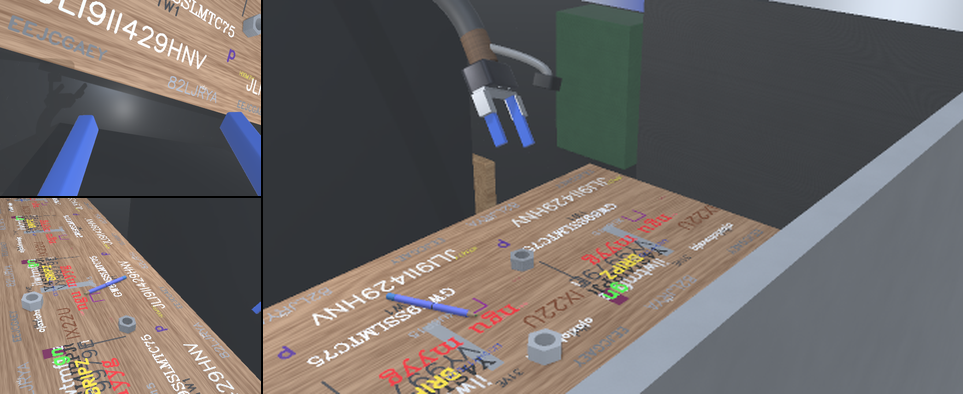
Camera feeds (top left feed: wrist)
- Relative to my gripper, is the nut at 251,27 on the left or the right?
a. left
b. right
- b.
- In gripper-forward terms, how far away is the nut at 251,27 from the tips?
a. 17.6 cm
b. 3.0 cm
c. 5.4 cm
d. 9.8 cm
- a.
